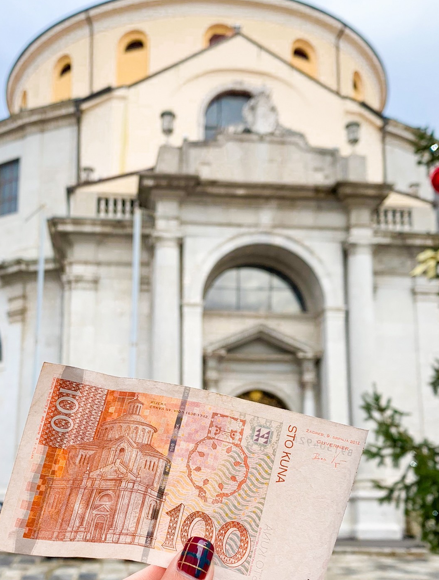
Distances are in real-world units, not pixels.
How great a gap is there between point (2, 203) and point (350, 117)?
1311 centimetres

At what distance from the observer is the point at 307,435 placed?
6.66 ft

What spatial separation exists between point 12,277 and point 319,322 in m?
10.6

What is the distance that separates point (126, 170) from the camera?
2323 centimetres

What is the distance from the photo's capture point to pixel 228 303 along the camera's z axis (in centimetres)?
1987

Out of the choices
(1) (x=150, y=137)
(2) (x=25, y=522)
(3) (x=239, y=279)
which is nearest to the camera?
(2) (x=25, y=522)

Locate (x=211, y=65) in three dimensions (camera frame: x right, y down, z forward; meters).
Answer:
(-0.30, -7.64, 23.80)

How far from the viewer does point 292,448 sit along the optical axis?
205 centimetres

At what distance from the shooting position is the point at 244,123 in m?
19.7

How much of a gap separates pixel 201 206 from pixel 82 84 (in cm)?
1125

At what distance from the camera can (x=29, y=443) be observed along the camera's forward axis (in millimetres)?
1994

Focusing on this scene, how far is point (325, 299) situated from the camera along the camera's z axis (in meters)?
18.4

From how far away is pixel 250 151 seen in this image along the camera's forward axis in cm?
1906

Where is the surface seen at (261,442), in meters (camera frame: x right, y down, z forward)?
(0.13, 0.47, 2.06)

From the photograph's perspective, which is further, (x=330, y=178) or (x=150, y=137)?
(x=150, y=137)

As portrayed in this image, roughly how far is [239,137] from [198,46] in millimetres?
9030

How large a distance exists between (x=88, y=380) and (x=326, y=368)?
16431 millimetres

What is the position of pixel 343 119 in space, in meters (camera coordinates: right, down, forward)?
(4.33, -5.96, 24.55)

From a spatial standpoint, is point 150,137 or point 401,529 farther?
point 150,137

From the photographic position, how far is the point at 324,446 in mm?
2008

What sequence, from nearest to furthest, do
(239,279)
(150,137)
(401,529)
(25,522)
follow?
(25,522), (401,529), (239,279), (150,137)

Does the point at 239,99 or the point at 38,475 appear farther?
the point at 239,99

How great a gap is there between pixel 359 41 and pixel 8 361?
65.2 ft
